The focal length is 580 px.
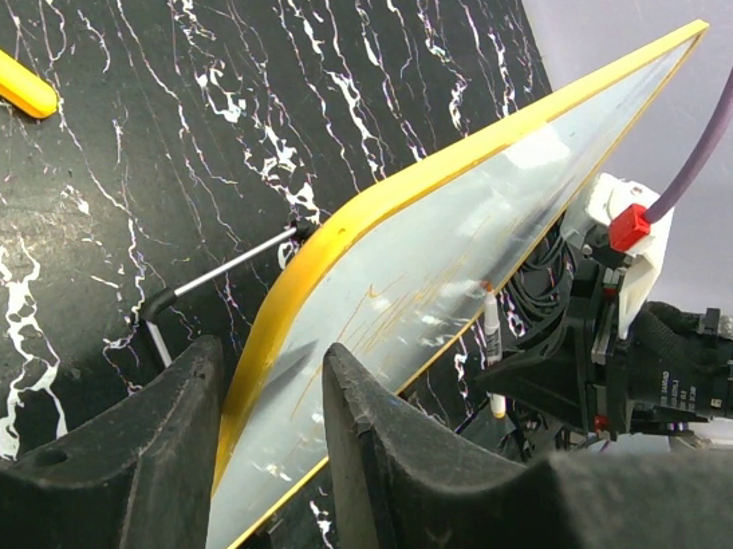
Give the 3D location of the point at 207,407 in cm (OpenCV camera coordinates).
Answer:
(-3.2, 2.7, 11.2)

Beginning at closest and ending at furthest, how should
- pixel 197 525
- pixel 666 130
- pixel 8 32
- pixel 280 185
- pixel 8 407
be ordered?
pixel 197 525 < pixel 8 407 < pixel 8 32 < pixel 280 185 < pixel 666 130

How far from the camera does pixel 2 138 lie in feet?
0.928

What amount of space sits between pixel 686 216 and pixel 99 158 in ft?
2.409

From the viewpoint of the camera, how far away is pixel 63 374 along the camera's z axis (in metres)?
0.288

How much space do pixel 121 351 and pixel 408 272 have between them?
213 millimetres

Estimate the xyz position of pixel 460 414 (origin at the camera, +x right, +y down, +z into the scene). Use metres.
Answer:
(0.082, 0.126, 0.537)

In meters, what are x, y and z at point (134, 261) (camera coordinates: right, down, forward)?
(-0.138, -0.008, 0.329)

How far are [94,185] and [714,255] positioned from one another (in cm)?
76.3

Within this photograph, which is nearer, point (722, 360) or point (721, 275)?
point (722, 360)

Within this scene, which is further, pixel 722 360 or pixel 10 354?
pixel 722 360

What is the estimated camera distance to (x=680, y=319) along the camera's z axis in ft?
1.150

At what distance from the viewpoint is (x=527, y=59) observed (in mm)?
758

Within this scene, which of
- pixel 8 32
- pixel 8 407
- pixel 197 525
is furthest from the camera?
pixel 8 32

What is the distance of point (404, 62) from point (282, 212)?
23.5 centimetres

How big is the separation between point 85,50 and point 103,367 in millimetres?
190

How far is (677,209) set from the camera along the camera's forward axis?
0.803m

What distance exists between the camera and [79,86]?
0.320 m

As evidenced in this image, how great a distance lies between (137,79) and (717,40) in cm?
66.3

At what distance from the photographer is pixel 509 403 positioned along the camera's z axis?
584 millimetres

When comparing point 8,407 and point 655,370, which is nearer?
point 8,407

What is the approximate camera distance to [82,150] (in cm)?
31.5

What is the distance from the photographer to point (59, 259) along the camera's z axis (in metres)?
0.296
